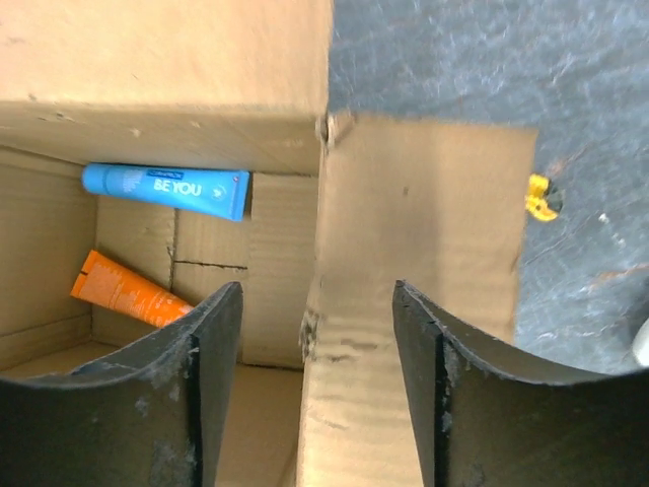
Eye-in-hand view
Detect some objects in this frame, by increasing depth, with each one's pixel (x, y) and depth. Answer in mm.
- cardboard box: [346, 206]; 165 mm
- white object: [640, 345]; 300 mm
- yellow and black object: [544, 200]; 326 mm
- blue tube: [218, 193]; 351 mm
- orange tube: [101, 281]; 356 mm

